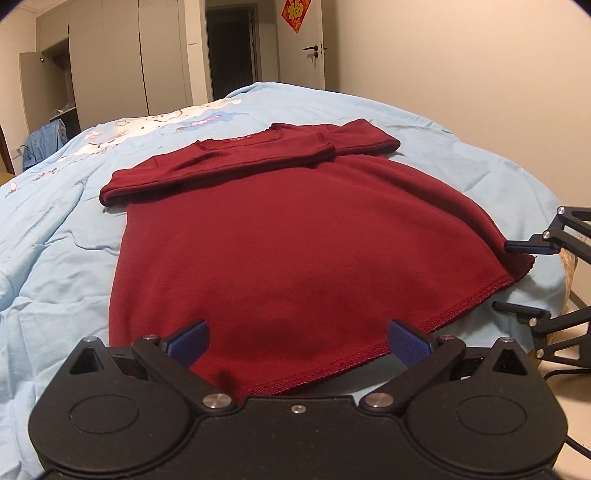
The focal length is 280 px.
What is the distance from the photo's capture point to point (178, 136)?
0.693m

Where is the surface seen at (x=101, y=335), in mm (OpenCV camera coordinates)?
(-165, 67, 177)

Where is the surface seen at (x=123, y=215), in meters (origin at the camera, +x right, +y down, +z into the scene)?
(-0.239, -0.052, 0.316)

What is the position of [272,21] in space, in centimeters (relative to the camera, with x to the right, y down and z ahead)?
(-42.6, -347.3, 303.8)

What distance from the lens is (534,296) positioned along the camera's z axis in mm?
208

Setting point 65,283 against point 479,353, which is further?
point 65,283

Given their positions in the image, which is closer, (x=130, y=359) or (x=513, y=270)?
(x=130, y=359)

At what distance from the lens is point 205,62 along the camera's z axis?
2.296m

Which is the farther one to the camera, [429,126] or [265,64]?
[265,64]

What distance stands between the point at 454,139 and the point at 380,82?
1823 mm

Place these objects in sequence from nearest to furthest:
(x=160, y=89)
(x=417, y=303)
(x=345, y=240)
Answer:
1. (x=417, y=303)
2. (x=345, y=240)
3. (x=160, y=89)

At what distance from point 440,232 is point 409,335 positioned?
17.0 centimetres

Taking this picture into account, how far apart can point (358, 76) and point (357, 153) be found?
2299 millimetres

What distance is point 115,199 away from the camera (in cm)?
34.6

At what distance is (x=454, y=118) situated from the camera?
57.02 inches

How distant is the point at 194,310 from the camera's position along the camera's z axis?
18.8 centimetres

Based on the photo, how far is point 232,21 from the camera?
3122 mm

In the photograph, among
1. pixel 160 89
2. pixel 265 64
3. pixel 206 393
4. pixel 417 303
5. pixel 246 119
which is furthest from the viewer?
pixel 265 64

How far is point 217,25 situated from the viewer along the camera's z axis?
10.065 ft

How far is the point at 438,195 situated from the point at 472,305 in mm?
149

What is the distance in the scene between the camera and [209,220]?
273 millimetres

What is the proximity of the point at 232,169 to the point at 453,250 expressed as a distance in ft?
0.980

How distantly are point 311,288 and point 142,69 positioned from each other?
3152 mm
